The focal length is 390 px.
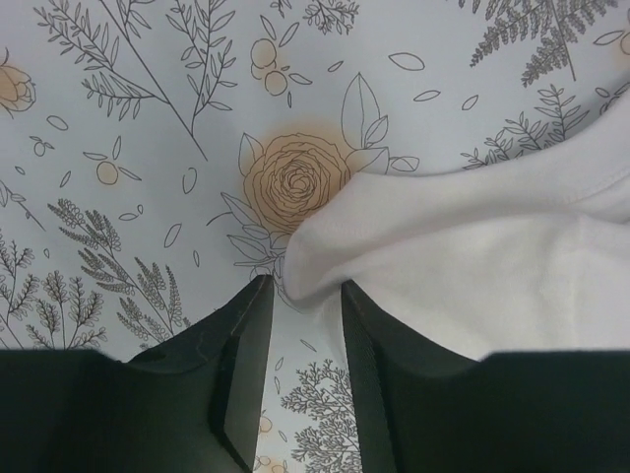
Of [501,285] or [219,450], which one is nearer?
[219,450]

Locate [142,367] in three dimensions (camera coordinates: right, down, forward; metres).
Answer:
(-0.028, 0.022, 0.065)

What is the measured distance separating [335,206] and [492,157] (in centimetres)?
6.0

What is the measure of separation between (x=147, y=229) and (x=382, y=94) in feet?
0.351

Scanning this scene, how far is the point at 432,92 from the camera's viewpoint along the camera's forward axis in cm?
13.4

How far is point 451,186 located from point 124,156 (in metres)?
0.126

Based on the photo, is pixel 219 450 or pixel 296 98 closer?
pixel 219 450

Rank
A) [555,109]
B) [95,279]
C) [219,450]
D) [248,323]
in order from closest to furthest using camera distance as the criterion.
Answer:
[219,450] < [248,323] < [555,109] < [95,279]

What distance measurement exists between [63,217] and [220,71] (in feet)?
0.300

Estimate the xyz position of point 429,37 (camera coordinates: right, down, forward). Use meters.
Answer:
(0.041, -0.068, 0.128)

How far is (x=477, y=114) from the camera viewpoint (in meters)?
0.134

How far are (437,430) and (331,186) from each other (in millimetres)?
107

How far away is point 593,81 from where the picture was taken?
0.128 meters

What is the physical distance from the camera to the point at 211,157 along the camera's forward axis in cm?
14.8

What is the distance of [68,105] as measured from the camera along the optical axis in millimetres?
146

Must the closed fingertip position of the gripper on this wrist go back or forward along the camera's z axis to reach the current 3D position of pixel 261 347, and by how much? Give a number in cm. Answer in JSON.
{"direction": "back", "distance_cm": 1.9}

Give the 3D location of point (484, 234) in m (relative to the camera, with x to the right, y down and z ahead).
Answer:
(0.066, -0.002, 0.144)

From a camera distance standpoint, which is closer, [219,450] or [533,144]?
[219,450]

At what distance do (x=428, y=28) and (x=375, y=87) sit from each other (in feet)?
0.082

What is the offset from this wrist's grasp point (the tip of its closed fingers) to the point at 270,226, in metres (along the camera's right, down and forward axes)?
(-0.013, -0.024, 0.005)

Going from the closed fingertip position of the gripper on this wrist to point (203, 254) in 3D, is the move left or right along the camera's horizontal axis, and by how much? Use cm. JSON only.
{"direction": "left", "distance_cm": 4.2}

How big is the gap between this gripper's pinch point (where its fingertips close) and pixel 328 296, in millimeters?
16

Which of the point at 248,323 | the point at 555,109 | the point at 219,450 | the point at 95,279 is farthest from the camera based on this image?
the point at 95,279

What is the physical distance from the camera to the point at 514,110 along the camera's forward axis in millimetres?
133

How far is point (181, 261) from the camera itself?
16.3 centimetres

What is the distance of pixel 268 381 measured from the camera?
0.179 meters

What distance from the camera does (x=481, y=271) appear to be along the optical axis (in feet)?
0.480
